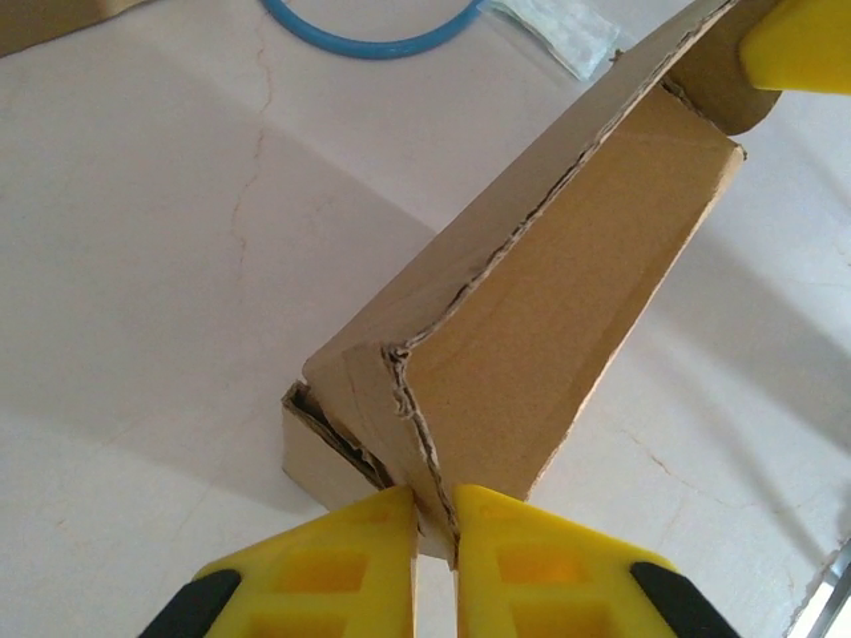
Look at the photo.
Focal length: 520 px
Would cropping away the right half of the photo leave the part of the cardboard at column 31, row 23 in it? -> yes
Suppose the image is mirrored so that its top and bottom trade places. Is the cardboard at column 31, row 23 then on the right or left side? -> left
